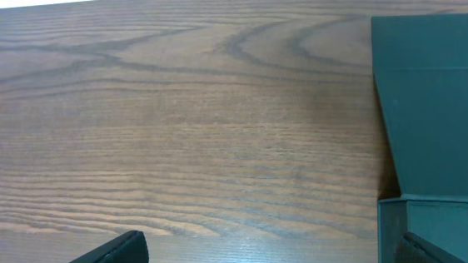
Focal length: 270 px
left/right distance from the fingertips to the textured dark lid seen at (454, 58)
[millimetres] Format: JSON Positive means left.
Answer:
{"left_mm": -234}
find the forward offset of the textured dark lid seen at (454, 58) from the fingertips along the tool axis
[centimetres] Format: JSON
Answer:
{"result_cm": 28.3}
